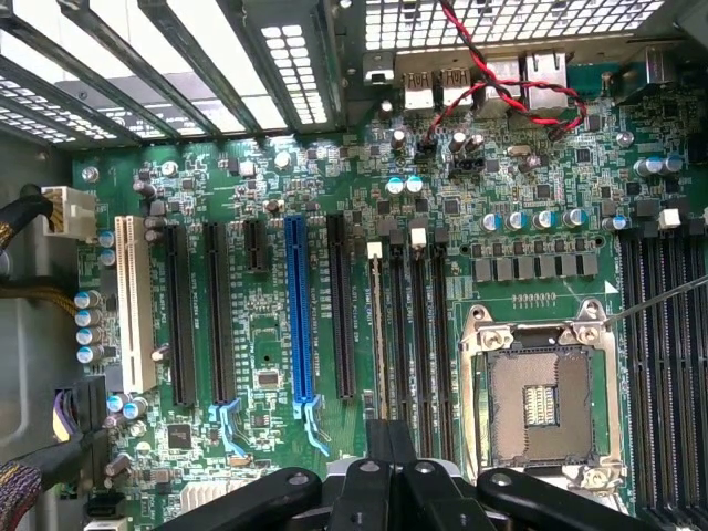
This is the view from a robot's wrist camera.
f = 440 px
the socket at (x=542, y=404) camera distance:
0.215 m.
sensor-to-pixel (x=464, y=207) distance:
0.218 m.
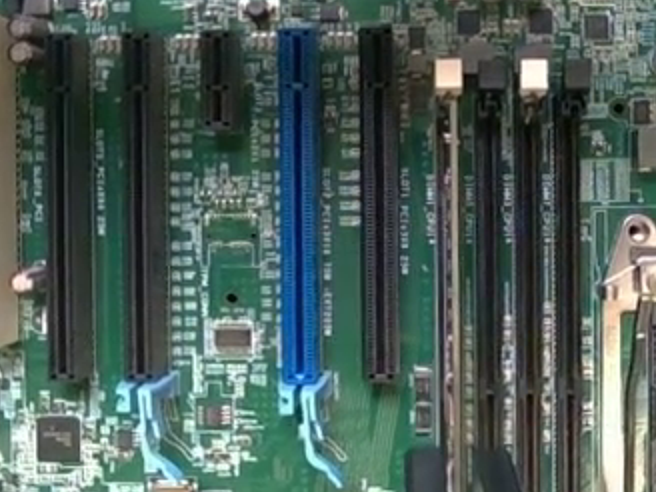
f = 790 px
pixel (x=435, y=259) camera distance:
0.207 m.
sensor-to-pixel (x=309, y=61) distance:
0.199 m.
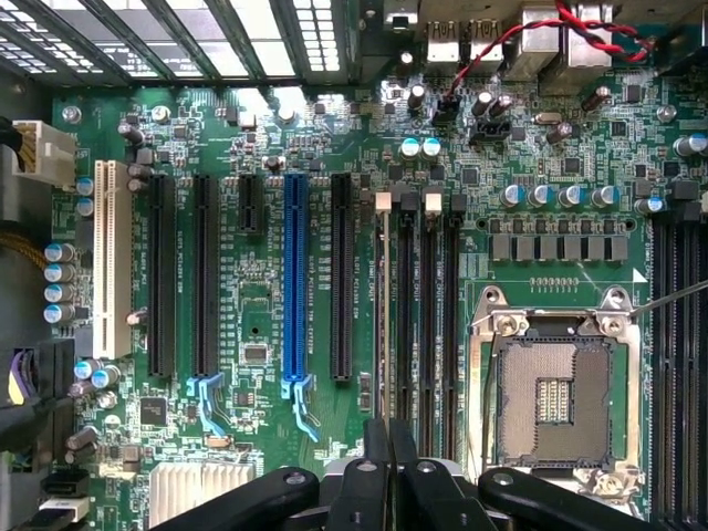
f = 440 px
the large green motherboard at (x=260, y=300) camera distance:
0.199 m.
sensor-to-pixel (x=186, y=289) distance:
0.200 m.
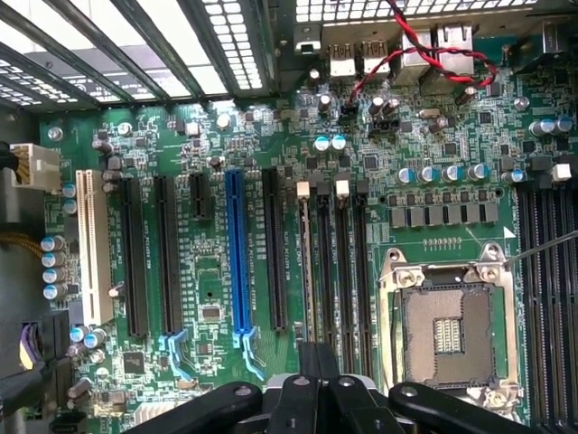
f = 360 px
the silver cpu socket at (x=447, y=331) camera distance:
0.201 m.
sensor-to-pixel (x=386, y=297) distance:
0.203 m.
